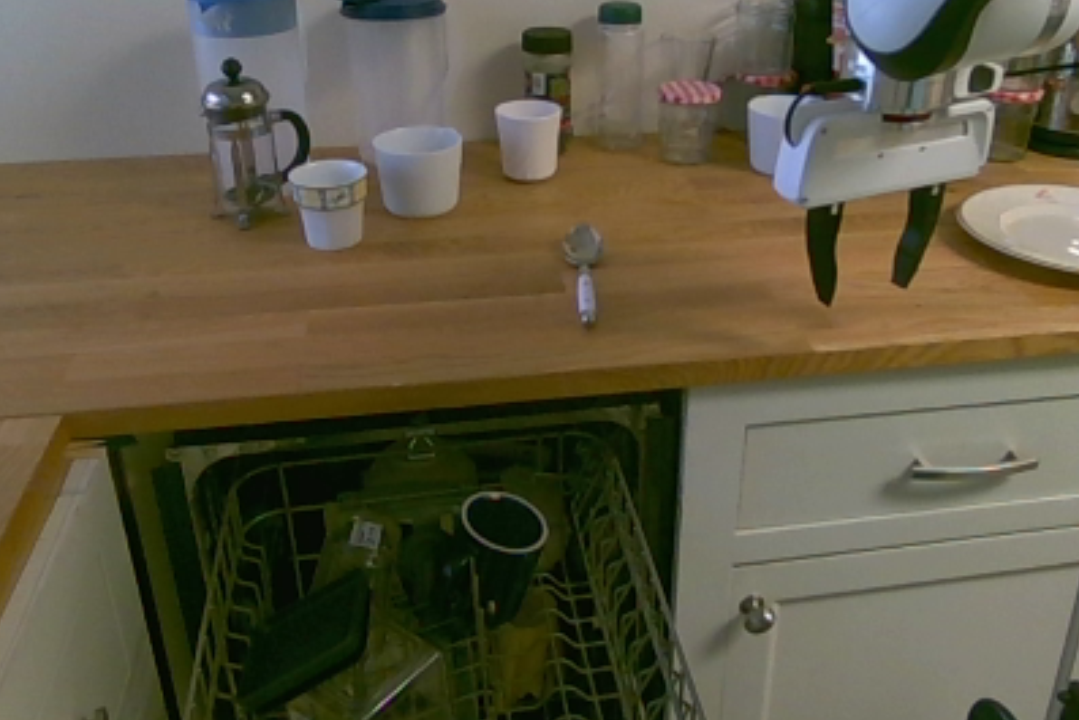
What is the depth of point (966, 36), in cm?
68.0
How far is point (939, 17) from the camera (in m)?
0.669
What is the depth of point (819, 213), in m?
0.872
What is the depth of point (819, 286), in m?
0.916
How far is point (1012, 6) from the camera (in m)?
0.694
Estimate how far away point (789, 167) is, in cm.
84.2
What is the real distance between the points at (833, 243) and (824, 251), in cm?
0.9
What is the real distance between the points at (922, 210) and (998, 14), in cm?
25.5
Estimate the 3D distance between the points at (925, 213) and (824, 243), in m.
0.102
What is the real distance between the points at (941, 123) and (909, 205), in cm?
8.1
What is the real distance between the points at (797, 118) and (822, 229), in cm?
10.3
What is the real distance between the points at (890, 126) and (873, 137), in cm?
1.5
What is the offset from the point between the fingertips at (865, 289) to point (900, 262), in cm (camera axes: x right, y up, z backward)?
3.4, 2.3, -1.2
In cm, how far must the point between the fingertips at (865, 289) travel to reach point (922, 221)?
7.4
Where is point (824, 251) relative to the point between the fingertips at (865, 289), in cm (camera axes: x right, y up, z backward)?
-4.7, 3.2, 4.9
